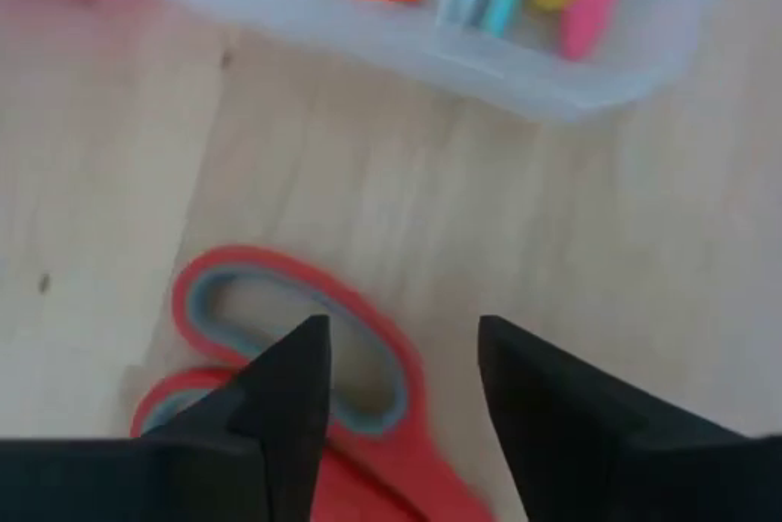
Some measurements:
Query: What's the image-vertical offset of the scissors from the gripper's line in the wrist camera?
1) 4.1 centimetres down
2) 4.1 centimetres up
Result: 1
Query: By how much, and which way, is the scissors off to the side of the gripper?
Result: 0.3 centimetres to the left
